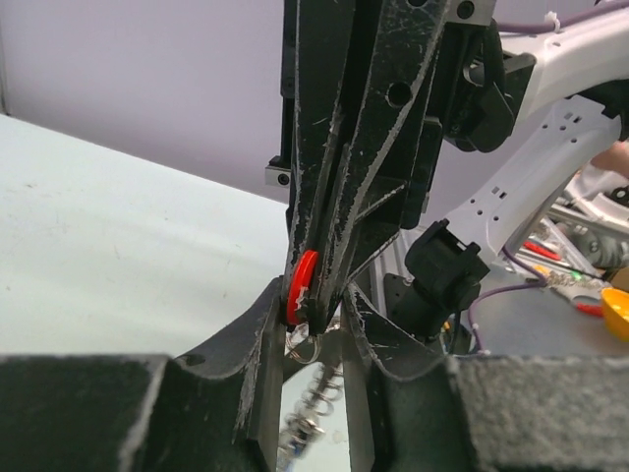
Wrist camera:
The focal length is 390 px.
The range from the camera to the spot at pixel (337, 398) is 15.5 inches.
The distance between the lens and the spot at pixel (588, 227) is 49.0 inches.
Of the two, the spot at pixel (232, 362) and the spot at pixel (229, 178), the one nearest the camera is the spot at pixel (232, 362).
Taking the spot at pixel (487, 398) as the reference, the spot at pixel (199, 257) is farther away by 18.7 inches.
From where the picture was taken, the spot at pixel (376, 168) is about 5.0 inches away.
